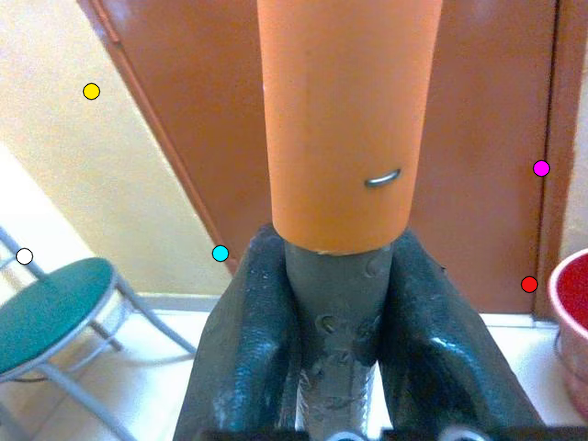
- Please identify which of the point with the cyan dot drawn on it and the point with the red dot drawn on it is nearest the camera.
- The point with the red dot drawn on it
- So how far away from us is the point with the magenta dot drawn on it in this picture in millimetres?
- 702 mm
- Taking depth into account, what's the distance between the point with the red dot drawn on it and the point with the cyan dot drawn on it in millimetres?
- 810 mm
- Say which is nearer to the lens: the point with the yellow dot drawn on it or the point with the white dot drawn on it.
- The point with the yellow dot drawn on it
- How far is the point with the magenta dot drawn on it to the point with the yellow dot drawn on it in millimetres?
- 985 mm
